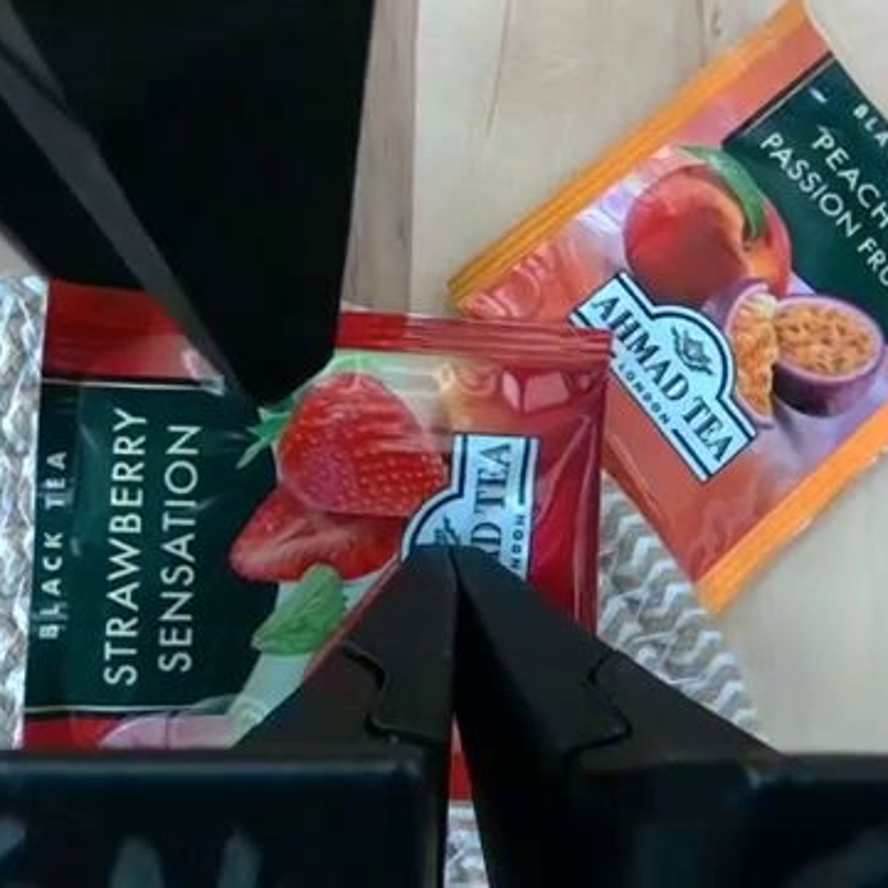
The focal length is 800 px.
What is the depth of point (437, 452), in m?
0.104
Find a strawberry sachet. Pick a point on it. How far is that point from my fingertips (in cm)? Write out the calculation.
Where the fingertips would meet: at (462, 592), depth ≈ 11.0 cm
Strawberry sachet: at (230, 514), depth ≈ 10.1 cm
Forward = object depth - fingertip depth = 10.1 - 11.0 = -0.9 cm
Right of the fingertips ≈ -3.0 cm
Down from the fingertips ≈ -1.1 cm
Total distance = √(forward² + right² + down²) = √((-0.9)² + (-3.0)² + (-1.1)²) = 3.3 cm
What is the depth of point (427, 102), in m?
0.112
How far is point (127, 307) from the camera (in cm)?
10.0
